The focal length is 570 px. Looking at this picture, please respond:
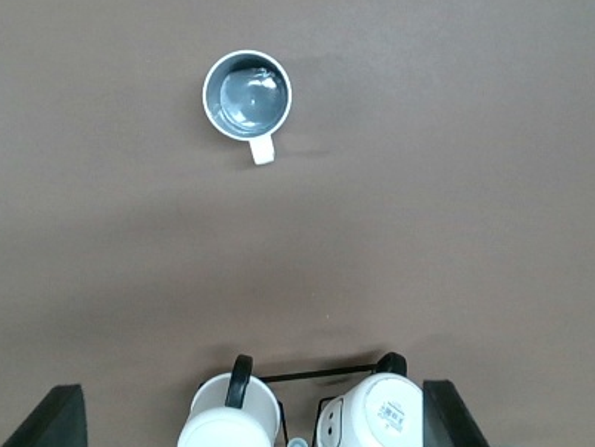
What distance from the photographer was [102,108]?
0.61m

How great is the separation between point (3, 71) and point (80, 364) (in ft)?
1.12

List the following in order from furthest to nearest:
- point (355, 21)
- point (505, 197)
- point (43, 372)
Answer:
point (43, 372)
point (505, 197)
point (355, 21)

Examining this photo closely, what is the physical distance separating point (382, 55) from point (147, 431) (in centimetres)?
51.1

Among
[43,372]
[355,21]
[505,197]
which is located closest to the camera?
[355,21]

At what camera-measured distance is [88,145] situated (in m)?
0.62

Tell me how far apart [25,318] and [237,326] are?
0.802 feet

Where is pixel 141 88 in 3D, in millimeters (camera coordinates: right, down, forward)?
(-169, -147, 610)

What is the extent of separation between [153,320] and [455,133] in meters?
0.40

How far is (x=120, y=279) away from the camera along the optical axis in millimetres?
654

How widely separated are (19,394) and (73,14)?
0.44 metres

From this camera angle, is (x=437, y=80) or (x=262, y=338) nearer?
(x=437, y=80)

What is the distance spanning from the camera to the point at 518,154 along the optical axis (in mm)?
625

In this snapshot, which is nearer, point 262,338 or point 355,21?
point 355,21

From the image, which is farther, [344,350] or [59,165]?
[344,350]

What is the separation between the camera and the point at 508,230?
0.64m

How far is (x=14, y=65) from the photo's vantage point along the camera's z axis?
605mm

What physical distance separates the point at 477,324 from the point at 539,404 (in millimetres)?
126

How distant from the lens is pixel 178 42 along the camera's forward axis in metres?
0.60

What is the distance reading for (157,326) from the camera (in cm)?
66.5

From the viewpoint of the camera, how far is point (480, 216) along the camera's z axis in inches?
25.16

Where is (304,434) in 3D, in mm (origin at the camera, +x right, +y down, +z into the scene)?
(8, 248, 693)

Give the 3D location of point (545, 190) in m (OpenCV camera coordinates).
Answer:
(0.274, -0.037, 0.633)
